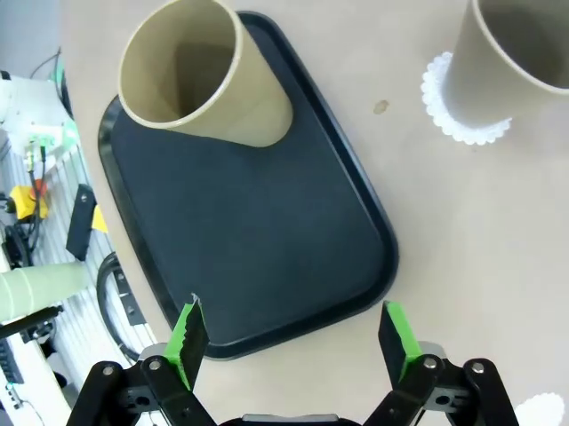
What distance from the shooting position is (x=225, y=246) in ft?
1.067

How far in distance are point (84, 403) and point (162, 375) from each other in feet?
0.085

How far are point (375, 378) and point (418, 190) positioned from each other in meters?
0.195

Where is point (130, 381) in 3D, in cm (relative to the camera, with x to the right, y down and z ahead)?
(-5.1, 5.1, 8.5)

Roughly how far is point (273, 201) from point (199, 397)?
26.6 cm

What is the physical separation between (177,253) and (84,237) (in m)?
0.358

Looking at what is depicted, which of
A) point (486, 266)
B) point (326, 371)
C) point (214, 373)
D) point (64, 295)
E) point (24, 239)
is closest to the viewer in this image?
point (486, 266)

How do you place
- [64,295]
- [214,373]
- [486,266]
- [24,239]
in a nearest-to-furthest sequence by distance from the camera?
[486,266]
[214,373]
[64,295]
[24,239]

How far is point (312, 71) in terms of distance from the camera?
0.295 meters

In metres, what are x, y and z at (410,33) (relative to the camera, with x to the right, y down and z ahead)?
(0.119, -0.186, 0.267)

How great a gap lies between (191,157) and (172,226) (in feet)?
0.259

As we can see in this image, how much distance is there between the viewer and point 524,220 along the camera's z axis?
0.831 feet

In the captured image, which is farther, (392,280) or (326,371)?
(326,371)

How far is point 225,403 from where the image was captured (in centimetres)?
34.8

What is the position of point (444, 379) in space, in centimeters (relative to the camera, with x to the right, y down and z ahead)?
(4.8, 4.9, 8.4)

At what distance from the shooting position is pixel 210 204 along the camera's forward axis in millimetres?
326

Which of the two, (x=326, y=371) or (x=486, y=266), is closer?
(x=486, y=266)

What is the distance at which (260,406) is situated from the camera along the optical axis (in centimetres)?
33.6

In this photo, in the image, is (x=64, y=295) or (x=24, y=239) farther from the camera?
(x=24, y=239)

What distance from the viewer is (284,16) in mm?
296

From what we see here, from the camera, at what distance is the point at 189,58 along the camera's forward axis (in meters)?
0.217

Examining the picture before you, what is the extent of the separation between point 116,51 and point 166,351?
1.388ft

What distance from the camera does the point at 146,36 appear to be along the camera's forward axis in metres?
0.168
